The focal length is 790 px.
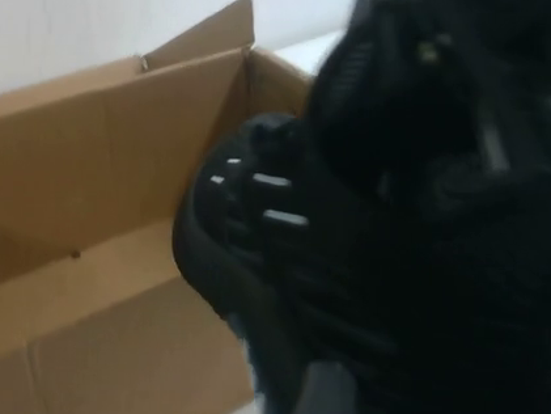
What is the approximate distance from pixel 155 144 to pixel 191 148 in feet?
0.12

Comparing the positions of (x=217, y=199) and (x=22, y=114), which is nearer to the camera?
(x=217, y=199)

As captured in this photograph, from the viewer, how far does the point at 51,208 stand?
0.58 metres

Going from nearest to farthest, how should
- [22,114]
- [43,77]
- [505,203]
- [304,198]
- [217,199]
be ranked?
[505,203] < [304,198] < [217,199] < [22,114] < [43,77]

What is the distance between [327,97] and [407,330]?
80 mm

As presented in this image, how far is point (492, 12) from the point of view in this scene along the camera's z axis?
0.677ft

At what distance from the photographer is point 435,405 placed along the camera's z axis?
0.661ft

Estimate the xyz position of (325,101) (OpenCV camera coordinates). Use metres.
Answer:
(0.015, -0.033, 0.249)

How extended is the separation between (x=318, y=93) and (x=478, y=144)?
5.9 cm

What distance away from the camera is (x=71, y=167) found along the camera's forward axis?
0.57 m

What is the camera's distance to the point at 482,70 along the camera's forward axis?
20.9 cm

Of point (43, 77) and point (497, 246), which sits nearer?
point (497, 246)

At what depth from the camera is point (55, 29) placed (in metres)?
0.75

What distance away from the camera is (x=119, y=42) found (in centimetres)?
80.2

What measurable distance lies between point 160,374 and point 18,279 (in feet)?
0.69

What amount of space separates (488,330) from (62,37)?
64.6 cm

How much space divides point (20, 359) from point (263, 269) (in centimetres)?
15.6

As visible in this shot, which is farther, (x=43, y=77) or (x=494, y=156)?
(x=43, y=77)

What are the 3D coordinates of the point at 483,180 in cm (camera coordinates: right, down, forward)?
(5.2, -0.7, 19.8)

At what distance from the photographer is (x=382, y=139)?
9.31 inches

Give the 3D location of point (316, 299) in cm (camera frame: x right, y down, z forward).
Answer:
(1.2, 2.6, 22.6)

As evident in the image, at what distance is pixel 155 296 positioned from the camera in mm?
383

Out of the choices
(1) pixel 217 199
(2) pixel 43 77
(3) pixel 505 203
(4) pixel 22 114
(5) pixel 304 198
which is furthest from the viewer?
(2) pixel 43 77
